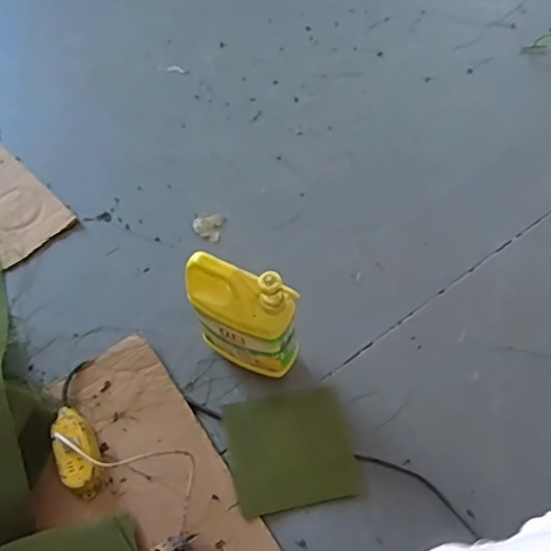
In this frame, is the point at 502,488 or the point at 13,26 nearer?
the point at 502,488

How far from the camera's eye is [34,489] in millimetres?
850

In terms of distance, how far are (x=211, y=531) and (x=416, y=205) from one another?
0.654m

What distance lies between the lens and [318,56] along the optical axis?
4.362ft

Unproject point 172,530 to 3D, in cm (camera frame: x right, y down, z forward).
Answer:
(-14.7, 36.2, 83.1)

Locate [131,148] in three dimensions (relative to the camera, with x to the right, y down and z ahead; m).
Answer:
(-0.268, -0.225, 1.227)

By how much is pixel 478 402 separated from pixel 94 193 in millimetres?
768

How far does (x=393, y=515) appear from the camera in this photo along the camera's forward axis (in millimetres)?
820

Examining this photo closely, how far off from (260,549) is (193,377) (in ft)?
0.942

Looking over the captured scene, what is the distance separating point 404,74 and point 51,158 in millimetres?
699

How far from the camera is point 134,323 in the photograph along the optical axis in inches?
40.26

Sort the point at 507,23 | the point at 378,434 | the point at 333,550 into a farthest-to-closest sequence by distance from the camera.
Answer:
1. the point at 507,23
2. the point at 378,434
3. the point at 333,550

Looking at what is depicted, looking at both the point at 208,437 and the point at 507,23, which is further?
the point at 507,23

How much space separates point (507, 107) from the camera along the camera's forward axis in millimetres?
1216

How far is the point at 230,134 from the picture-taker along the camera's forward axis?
4.025 ft

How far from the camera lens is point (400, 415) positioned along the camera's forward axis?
0.904 metres

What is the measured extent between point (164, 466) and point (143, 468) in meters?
0.033

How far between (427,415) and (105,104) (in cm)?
86.4

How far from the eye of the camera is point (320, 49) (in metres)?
1.340

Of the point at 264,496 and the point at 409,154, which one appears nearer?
the point at 264,496

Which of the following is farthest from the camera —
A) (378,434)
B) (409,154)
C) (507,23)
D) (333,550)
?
(507,23)

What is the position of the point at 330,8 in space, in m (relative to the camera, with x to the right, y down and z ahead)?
(0.118, -0.540, 1.404)

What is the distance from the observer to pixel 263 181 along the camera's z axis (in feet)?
3.809
